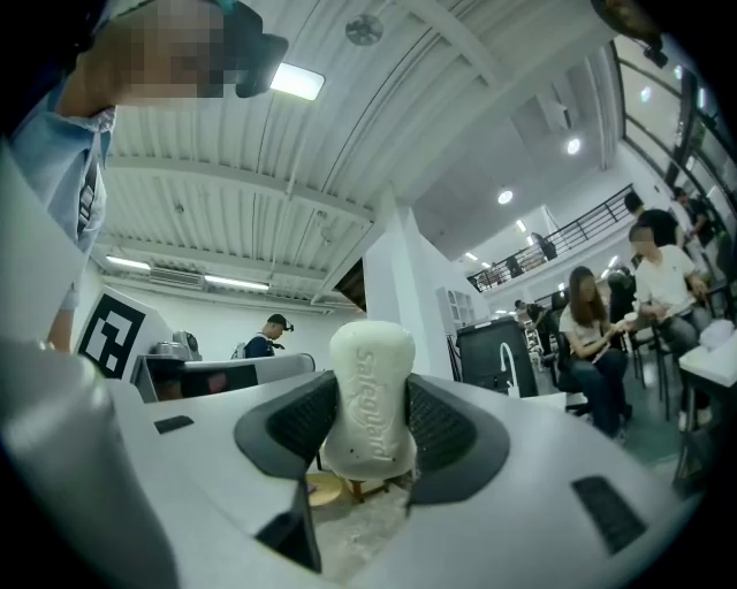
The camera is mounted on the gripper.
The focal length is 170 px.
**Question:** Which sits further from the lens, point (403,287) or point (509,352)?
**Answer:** point (403,287)

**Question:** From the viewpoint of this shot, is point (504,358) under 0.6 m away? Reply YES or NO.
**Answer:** NO

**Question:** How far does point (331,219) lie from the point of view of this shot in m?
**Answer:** 2.09 m

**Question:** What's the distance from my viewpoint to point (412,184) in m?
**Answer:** 1.45 m

